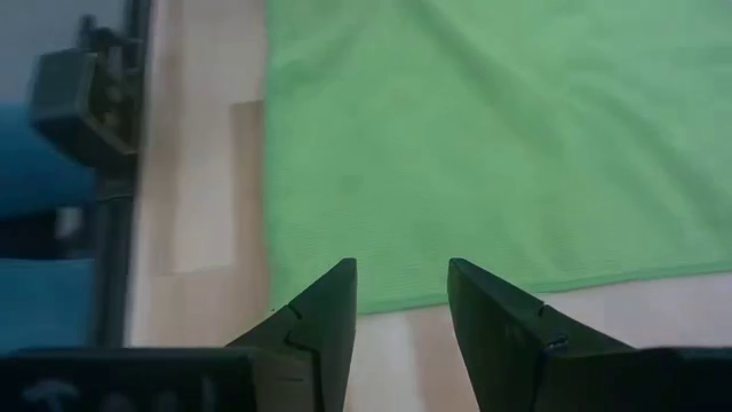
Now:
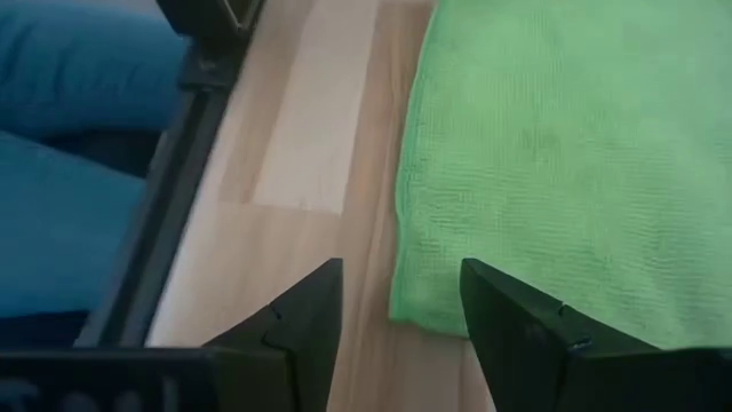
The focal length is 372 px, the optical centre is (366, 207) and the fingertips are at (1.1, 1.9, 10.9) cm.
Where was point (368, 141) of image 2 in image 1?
[244, 212]
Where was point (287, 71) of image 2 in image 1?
[173, 174]
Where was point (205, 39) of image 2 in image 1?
[105, 166]
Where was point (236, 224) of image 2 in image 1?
[166, 291]
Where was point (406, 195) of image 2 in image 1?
[274, 242]
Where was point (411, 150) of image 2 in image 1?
[272, 211]
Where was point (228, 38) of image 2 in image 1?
[122, 162]
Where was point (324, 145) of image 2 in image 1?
[214, 223]
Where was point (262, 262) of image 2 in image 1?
[190, 312]
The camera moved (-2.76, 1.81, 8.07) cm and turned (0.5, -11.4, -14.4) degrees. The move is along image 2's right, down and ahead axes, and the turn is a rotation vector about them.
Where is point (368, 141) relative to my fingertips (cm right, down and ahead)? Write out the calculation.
Match in image 1: (244, 212)
Lens distortion: small
With the camera's turn undone = (244, 212) rotated by (-0.5, 11.4, 14.4) degrees = (323, 195)
Disparity in y = 195 - 141 = 54 px
Pixels from centre = 195 - 207 = -12 px
Depth = (focal length × move down - pixels from centre × move ahead) / disparity = (372 × 1.81 - (-12) × 8.07) / 54 = (673.32 - (-96.84)) / 54 = 770.16 / 54 = 14.3 cm
Right of the camera = (x - centre x) × depth / focal length = (368 - 366) × 14.3 / 372 = 0.1 cm
Down from the camera = (y - centre y) × depth / focal length = (141 - 207) × 14.3 / 372 = -2.5 cm
Offset = (right, down, depth) - fingertips = (0.1, -2.5, 14.3) - (1.1, 1.9, 10.9) = (-1.0, -4.4, 3.4) cm
Between the fingers? no
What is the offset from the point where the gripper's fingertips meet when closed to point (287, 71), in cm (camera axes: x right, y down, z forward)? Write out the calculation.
Match in image 1: (173, 174)
Lens distortion: small
With the camera's turn undone = (173, 174) rotated by (-0.5, 11.4, 14.4) degrees = (271, 145)
Disparity in y = 145 - 71 = 74 px
Pixels from centre = 145 - 207 = -62 px
Depth = (focal length × move down - pixels from centre × move ahead) / disparity = (372 × 1.81 - (-62) × 8.07) / 74 = (673.32 - (-500.34)) / 74 = 1173.66 / 74 = 15.9 cm
Right of the camera = (x - centre x) × depth / focal length = (287 - 366) × 15.9 / 372 = -3.4 cm
Down from the camera = (y - centre y) × depth / focal length = (71 - 207) × 15.9 / 372 = -5.8 cm
Offset = (right, down, depth) - fingertips = (-3.4, -5.8, 15.9) - (1.1, 1.9, 10.9) = (-4.5, -7.7, 5.0) cm
Between the fingers? no
